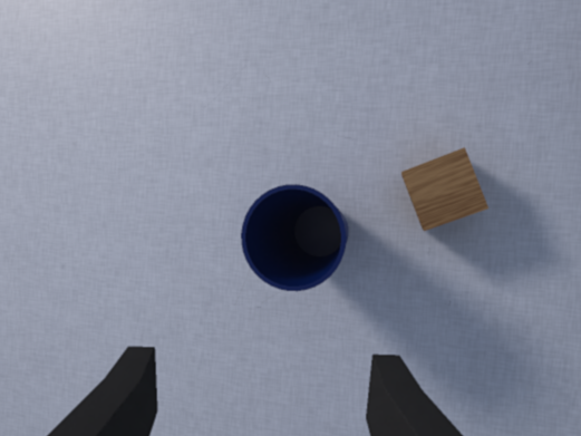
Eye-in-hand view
Which is the closer of the two, the cube at (444, 190) or the cup at (293, 238)?
cube
For the log: distance between the cup at (293, 238) and the cube at (444, 190)? Report lengths in mm. Number only.
126
Distance, the surface at (205, 152) to the surface at (87, 21)? Report lengths in mm. Number only.
171
Estimate depth: the surface at (146, 238). Report lengths in mm. Number only.
472
Tell me which of the surface at (87, 21) and the surface at (564, 251) sits nearer to the lens.
surface at (564, 251)
190 millimetres — is the surface at (359, 268) closer than that to the camera? Write 1 for yes and 0 for no.
0
